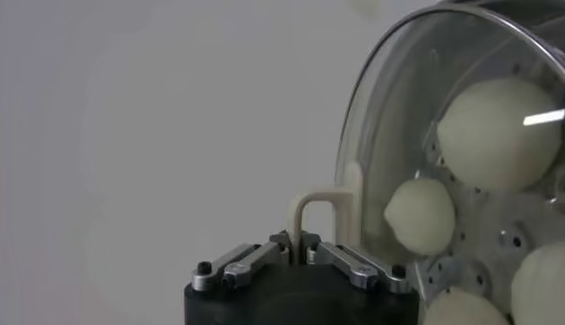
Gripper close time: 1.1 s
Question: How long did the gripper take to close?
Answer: The gripper took 1.1 s to close.

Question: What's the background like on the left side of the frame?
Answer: It's a plain, light grey surface.

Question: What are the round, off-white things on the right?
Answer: Buns, like baozi

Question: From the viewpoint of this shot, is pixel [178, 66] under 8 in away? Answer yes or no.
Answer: No.

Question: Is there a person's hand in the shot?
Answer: No, none visible

